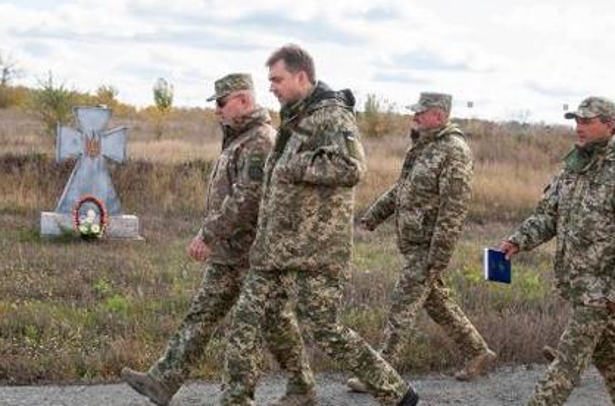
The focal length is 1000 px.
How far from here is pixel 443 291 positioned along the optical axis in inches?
271

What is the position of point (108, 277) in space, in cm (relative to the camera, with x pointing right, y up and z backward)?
(-205, -77, -1042)

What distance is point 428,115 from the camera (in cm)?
670

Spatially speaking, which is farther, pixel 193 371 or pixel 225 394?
pixel 193 371

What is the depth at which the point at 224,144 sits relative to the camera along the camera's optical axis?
232 inches

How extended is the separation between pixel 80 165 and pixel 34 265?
11.1ft

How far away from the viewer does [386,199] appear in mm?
6929

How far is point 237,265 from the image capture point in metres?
5.78

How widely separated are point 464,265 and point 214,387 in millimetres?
5783

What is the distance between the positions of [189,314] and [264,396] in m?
0.87

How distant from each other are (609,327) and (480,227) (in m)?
11.7

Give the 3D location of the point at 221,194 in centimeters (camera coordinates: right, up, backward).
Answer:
(-49, 5, -578)

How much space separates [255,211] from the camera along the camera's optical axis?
567 centimetres

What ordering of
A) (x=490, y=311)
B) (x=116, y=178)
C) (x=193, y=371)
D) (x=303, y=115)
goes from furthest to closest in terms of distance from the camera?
1. (x=116, y=178)
2. (x=490, y=311)
3. (x=193, y=371)
4. (x=303, y=115)

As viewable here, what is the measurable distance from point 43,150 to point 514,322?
41.5 ft

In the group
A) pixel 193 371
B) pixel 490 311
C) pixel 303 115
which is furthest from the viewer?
pixel 490 311

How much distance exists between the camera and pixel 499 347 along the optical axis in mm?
7552

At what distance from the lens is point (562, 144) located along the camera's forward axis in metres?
28.6

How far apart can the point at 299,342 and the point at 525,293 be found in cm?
438

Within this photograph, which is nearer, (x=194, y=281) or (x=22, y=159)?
(x=194, y=281)

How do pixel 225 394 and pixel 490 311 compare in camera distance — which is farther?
pixel 490 311

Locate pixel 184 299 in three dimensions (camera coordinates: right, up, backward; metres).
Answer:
(-1.10, -0.86, -9.00)

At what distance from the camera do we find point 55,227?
44.3 feet
